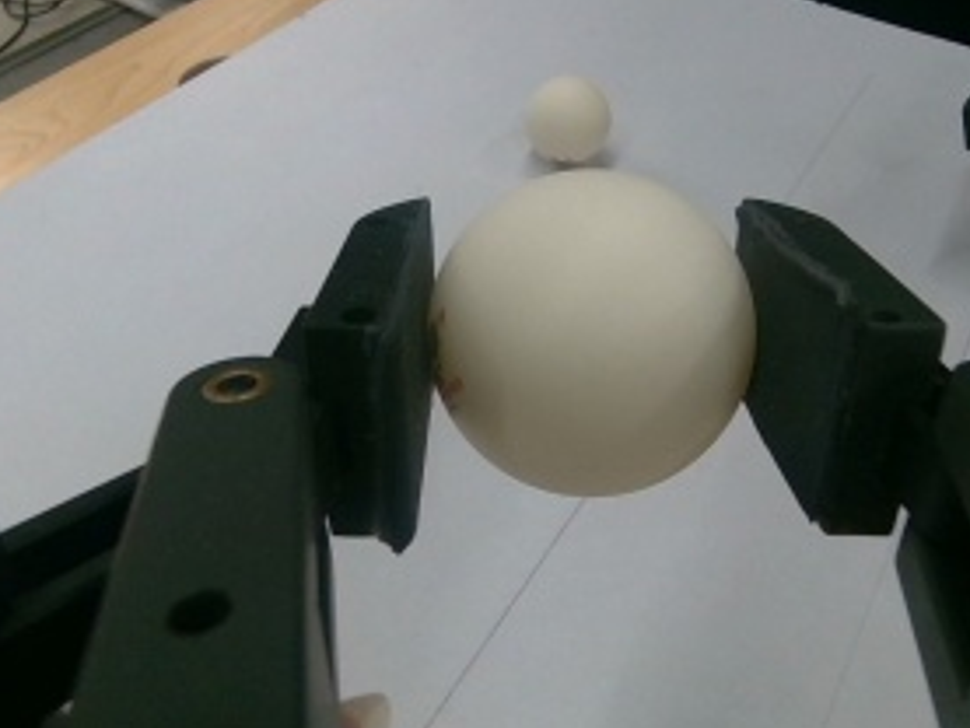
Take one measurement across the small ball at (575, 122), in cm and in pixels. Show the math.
True size: about 3.8 cm
Edges: (527, 122), (611, 122)
Size in pixels = 611 - 527 = 84 px
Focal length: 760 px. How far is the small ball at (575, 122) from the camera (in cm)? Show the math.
Distance = focal length * true size / size in pixels = 760 * 3.8 / 84 = 34.4 cm
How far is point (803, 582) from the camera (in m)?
0.236
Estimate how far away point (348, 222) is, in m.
0.335
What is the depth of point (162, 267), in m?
0.314
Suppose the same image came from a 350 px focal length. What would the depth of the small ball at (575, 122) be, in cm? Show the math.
Distance = focal length * true size / size in pixels = 350 * 3.8 / 84 = 15.8 cm
